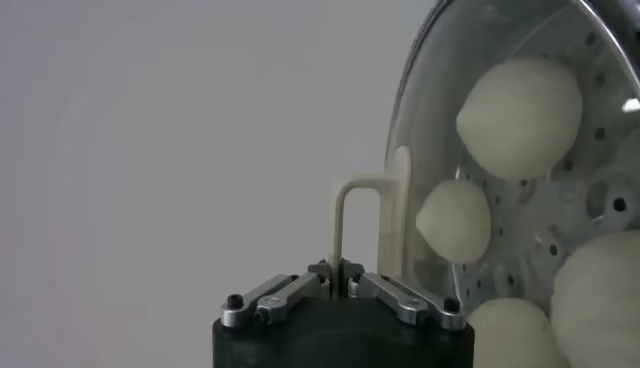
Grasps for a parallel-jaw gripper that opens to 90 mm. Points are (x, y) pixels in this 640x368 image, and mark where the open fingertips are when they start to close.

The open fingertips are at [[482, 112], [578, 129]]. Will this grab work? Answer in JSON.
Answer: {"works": true}

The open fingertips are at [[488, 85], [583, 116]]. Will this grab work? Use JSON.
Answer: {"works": true}

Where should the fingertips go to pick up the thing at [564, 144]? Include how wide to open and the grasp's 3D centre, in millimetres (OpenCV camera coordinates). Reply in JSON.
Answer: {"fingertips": [[511, 50], [511, 190]], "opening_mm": 89, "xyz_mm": [123, -41, 211]}

